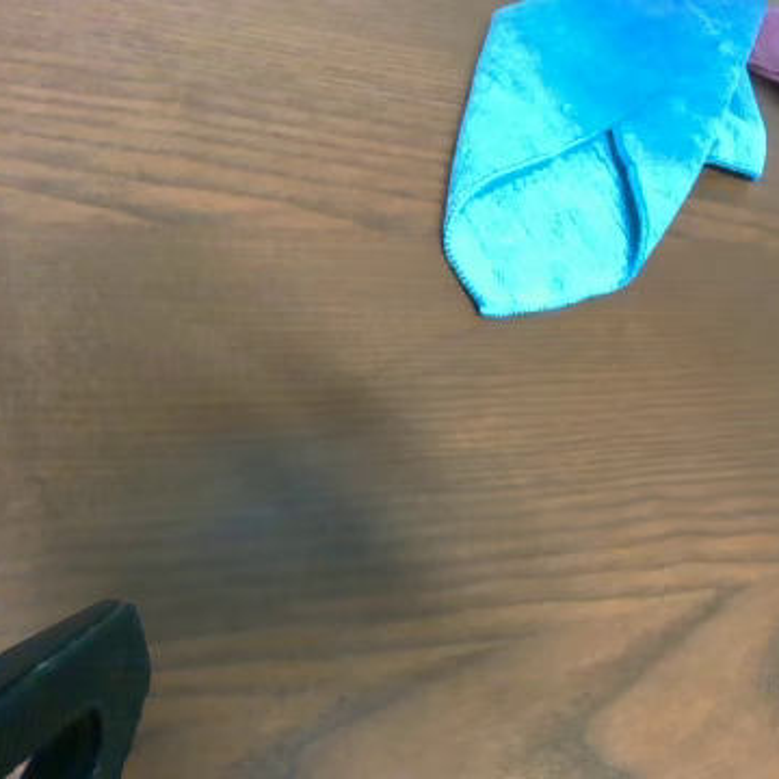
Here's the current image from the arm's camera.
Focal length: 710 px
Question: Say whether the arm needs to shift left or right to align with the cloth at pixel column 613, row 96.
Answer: It's right for the cloth at pixel column 613, row 96.

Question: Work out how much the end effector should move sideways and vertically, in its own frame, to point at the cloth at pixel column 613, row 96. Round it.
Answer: It's 9 cm to the right and 5 cm up in the gripper's frame.

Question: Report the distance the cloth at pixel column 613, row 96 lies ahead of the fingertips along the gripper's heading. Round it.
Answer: 38 cm or so.

